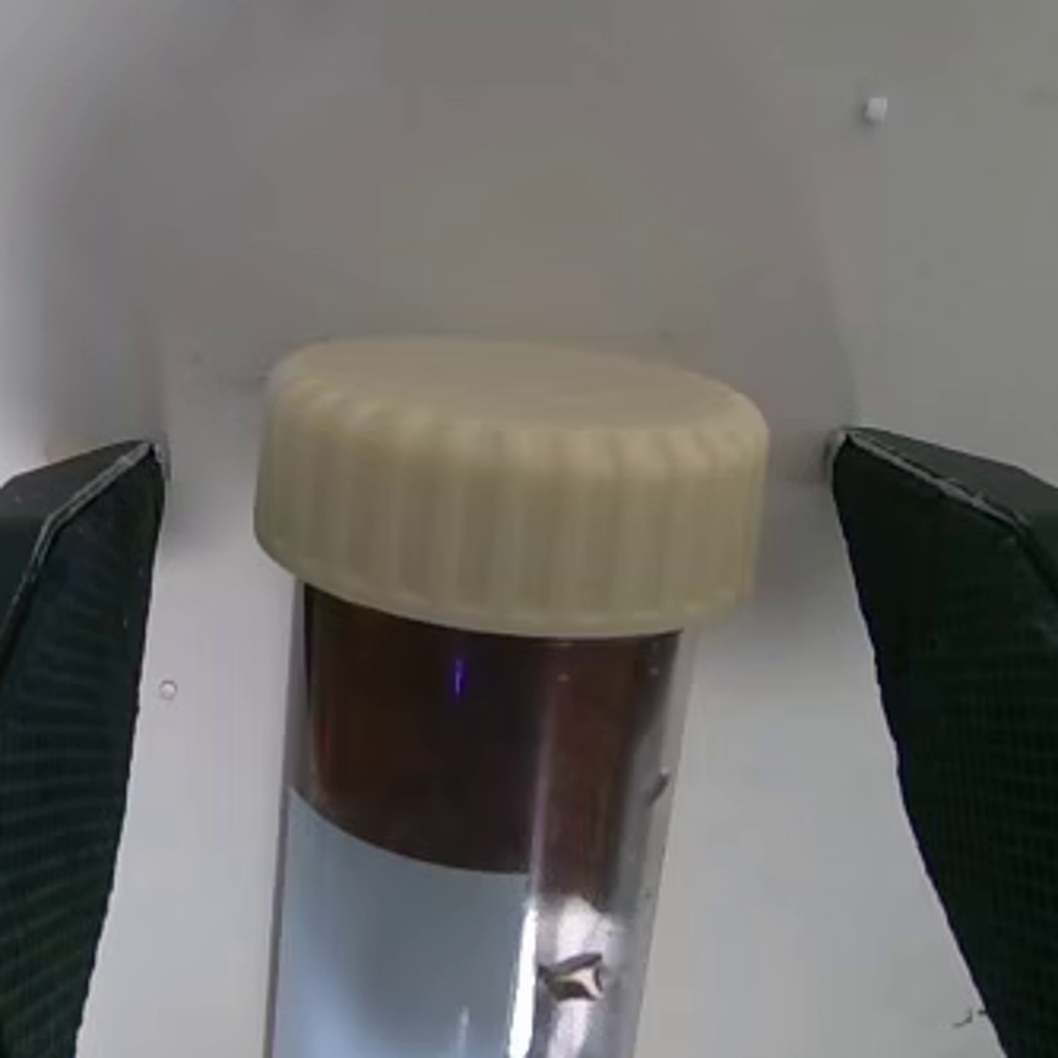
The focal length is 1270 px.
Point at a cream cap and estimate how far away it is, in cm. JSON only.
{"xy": [508, 486], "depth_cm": 7.4}
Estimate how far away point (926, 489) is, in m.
0.082
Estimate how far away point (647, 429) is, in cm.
7.7
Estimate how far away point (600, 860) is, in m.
0.084
